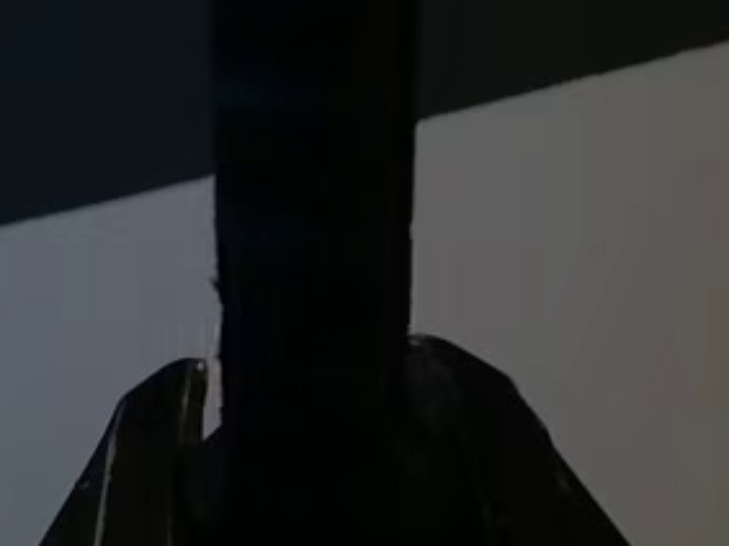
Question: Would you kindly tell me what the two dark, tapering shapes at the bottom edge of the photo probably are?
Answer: Probably the gripper's fingers.

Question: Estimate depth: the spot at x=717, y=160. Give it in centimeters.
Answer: The depth of the spot at x=717, y=160 is 32.1 cm.

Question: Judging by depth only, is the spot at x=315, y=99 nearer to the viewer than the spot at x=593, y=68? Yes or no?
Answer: Yes

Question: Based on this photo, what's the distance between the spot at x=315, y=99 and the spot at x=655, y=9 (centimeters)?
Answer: In the real scene, the spot at x=315, y=99 and the spot at x=655, y=9 are separated by 28.7 cm, point to point.

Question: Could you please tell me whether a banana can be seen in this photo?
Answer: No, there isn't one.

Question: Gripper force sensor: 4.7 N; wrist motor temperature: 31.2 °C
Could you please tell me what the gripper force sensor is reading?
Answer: The gripper force sensor is reading 4.7 N.

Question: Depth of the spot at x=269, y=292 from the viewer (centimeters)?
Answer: The spot at x=269, y=292 sits 7.0 cm from the camera.

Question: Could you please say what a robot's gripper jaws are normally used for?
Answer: Grasping and holding objects.

